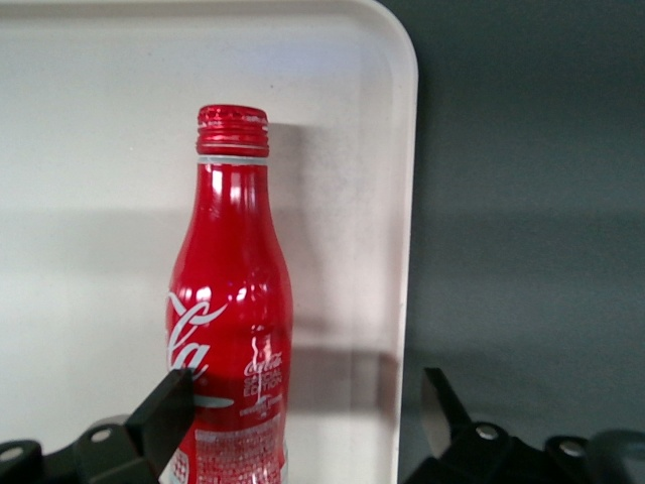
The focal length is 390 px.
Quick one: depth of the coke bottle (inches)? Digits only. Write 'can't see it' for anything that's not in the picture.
5.5
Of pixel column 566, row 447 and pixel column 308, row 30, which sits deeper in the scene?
pixel column 308, row 30
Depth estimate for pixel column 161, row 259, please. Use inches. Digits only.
7.7
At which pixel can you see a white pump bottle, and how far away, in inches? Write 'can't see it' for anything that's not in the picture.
can't see it
